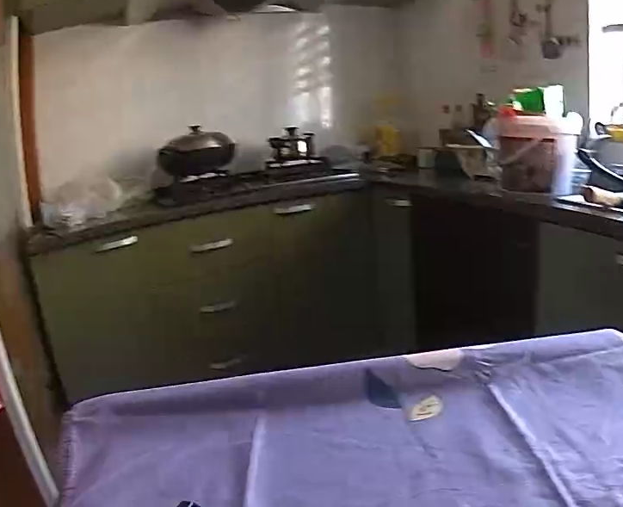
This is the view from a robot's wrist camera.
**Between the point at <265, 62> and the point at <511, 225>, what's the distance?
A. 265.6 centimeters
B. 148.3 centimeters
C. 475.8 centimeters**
B

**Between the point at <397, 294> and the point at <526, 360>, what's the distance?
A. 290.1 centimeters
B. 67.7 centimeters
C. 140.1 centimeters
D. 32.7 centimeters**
C

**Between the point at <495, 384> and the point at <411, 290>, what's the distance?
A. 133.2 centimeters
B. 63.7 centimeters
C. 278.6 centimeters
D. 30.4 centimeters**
A

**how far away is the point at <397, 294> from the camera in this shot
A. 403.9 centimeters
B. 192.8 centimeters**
B

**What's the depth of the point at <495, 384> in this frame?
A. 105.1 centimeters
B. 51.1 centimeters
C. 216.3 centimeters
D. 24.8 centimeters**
B

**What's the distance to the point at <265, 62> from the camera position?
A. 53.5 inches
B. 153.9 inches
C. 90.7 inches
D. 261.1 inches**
C

